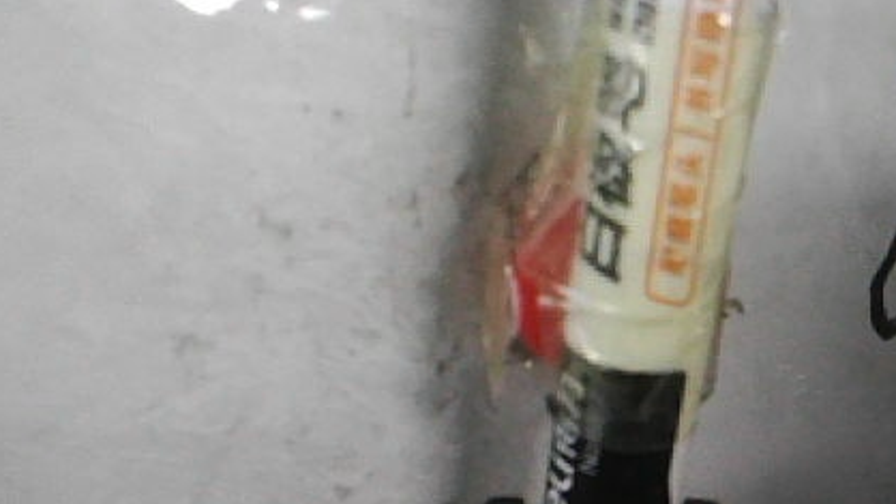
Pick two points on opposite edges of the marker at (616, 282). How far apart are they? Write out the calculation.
Physical size ≈ 2.1 cm
Endpoints: (517, 264), (722, 302)
Apparent size = √((722 − 517)² + (302 − 264)²) = 208 px
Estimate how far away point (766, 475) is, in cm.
15.6
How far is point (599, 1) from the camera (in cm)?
9.5
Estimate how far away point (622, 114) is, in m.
0.10
